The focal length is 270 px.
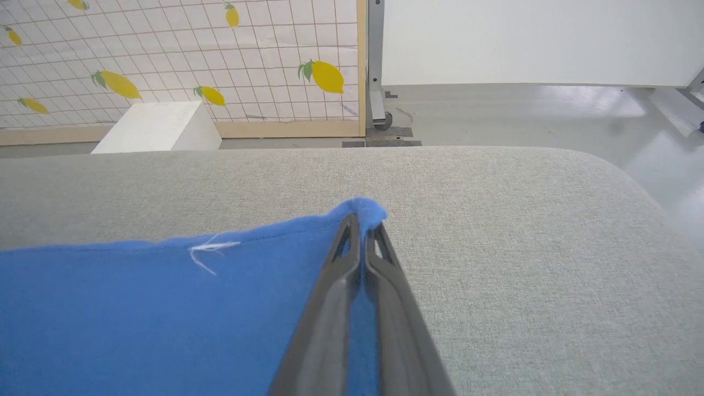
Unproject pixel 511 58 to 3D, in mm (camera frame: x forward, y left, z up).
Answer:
(849, -509, 444)

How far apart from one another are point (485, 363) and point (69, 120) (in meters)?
1.236

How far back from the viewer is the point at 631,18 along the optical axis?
29.36 inches

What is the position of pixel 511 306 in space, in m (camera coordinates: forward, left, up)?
(0.193, -0.115, -0.079)

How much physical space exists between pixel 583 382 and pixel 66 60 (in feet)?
3.747

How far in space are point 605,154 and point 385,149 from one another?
86.1 cm

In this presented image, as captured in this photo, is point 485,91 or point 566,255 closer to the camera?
point 566,255

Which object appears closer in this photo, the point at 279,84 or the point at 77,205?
the point at 77,205

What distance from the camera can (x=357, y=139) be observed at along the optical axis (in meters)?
0.864

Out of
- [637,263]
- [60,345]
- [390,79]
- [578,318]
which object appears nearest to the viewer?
[60,345]

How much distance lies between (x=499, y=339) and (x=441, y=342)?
0.040 m

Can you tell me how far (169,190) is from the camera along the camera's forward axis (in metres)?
0.272

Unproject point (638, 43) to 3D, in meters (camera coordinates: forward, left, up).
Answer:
(0.798, -0.905, 0.487)

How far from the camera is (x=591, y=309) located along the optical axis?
193 millimetres

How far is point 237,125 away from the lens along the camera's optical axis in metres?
0.844

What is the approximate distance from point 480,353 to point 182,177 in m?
0.312

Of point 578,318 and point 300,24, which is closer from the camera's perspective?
point 578,318

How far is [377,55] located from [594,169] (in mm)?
680

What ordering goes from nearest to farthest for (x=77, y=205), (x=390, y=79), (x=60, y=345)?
1. (x=60, y=345)
2. (x=77, y=205)
3. (x=390, y=79)

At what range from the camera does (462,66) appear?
2.852 feet

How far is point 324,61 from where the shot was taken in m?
0.688

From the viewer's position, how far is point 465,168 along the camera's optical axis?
0.961ft

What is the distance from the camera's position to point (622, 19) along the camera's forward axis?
0.748 meters
